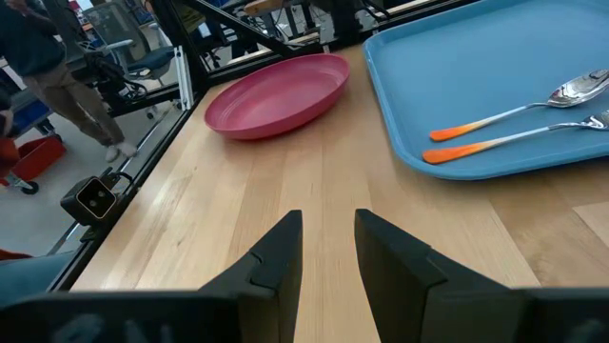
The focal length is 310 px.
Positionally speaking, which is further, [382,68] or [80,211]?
[382,68]

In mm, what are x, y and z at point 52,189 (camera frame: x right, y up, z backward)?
(-2174, -154, -2640)

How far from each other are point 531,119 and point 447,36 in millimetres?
289

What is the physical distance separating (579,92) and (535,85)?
0.06 m

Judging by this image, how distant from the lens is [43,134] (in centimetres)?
325.2

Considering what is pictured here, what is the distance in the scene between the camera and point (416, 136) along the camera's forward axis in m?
0.34

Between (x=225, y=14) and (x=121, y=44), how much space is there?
10.370ft

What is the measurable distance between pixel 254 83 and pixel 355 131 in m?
0.31

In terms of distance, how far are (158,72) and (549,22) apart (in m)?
3.53

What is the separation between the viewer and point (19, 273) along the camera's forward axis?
37.7cm

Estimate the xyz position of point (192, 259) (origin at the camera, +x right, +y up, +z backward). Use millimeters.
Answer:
(-111, -88, -306)

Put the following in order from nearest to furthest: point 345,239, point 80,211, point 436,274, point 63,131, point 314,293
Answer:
1. point 436,274
2. point 314,293
3. point 345,239
4. point 80,211
5. point 63,131

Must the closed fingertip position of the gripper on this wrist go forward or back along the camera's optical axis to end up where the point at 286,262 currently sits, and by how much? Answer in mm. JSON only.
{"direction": "back", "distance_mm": 43}

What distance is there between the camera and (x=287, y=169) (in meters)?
0.38

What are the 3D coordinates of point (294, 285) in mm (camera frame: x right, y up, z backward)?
(-2, -27, -74)

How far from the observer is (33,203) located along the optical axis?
2.53 metres

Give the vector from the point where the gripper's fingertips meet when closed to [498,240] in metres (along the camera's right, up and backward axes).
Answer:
(0.131, -0.032, -0.112)

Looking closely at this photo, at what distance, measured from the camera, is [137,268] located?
32.2cm

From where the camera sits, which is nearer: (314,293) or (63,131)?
(314,293)

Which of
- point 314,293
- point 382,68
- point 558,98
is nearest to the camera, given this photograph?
point 314,293

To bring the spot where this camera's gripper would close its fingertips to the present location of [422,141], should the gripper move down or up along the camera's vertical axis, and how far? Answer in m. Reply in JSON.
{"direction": "up", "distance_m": 0.051}

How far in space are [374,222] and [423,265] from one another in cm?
2.8

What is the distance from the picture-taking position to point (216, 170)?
43.0cm

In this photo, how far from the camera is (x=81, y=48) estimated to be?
0.69 metres

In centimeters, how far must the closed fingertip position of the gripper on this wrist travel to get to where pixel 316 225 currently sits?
18.3

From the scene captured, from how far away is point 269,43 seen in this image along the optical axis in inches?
28.15

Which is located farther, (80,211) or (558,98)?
(80,211)
